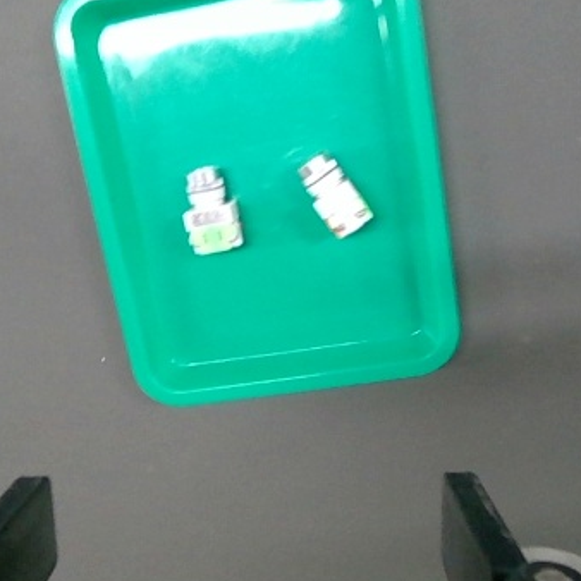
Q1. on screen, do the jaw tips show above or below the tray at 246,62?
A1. below

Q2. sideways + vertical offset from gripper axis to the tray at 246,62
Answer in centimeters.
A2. left by 2.5 centimeters, up by 18.7 centimeters

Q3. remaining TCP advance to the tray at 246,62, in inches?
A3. 14.1 inches

